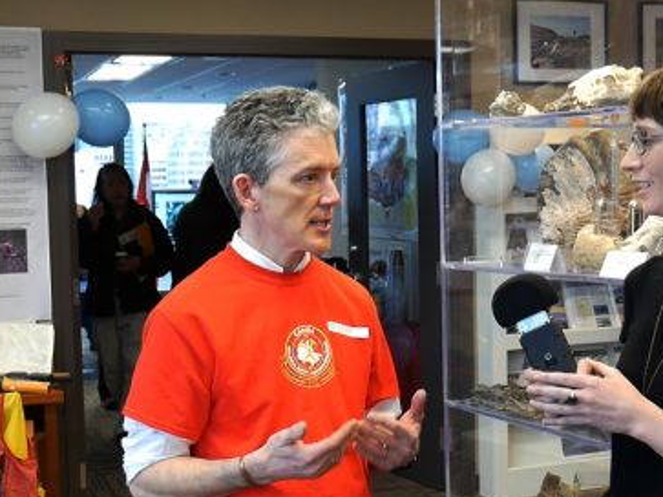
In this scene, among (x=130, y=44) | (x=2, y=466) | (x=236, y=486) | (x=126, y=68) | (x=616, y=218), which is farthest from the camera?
(x=126, y=68)

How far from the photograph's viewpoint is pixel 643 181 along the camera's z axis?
162 cm

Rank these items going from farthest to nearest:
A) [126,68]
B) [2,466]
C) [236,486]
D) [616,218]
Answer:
[126,68] > [2,466] > [616,218] > [236,486]

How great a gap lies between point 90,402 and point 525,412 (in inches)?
228

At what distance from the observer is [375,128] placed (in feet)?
20.3

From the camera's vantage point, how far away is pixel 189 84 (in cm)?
1084

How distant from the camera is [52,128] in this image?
15.3ft

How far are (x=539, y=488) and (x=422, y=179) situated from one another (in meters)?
2.87

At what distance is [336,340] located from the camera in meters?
1.74

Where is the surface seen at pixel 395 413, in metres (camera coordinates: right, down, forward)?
(0.10, 0.26, 1.83)

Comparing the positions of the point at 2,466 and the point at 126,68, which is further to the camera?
the point at 126,68

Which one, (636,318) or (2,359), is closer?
(636,318)

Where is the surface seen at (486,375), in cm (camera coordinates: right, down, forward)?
(41, 33, 311)

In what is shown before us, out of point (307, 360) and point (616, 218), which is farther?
point (616, 218)

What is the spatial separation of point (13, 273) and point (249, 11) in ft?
4.93

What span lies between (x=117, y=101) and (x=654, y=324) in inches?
165

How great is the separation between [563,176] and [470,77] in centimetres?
40

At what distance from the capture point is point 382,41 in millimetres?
5343

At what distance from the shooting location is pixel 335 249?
28.3 ft

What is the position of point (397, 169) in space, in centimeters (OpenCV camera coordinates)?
(33, -40, 598)

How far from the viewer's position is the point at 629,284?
5.84ft

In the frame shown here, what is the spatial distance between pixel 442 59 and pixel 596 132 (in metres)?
0.54

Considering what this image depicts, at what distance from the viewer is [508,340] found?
9.38 feet
